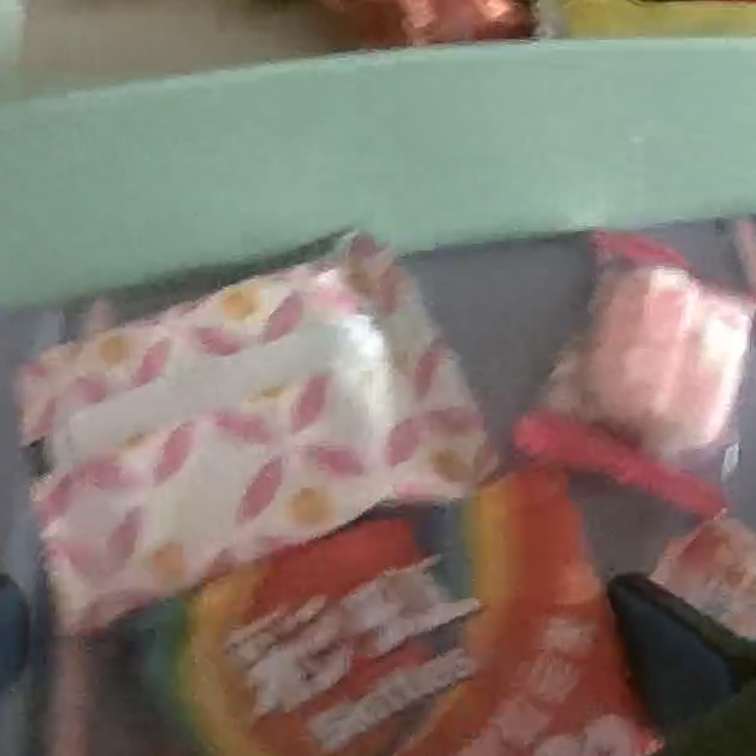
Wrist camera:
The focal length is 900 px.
Would the pink-patterned packet at (208, 435) have to move leftward in the picture to reach its centre? no
If the photo were rotated 360 degrees, which side would the green tray at (81, 141) end up on, left or right? left
